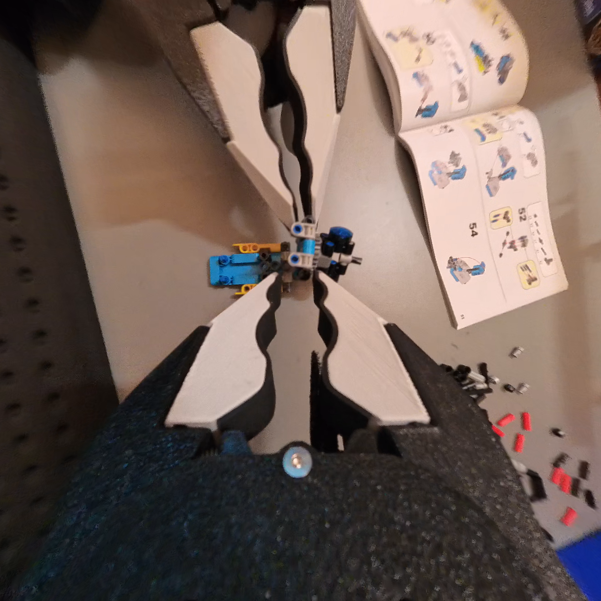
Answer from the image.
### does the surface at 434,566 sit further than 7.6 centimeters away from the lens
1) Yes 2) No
2)

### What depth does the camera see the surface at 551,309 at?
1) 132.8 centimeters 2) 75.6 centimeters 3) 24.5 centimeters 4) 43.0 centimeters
3)

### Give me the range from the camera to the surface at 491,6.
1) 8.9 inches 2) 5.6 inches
1)

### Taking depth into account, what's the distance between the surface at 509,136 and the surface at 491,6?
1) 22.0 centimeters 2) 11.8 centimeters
2)

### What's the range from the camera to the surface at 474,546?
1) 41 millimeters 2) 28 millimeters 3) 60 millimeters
1)

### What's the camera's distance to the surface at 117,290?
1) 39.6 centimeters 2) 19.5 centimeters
2)

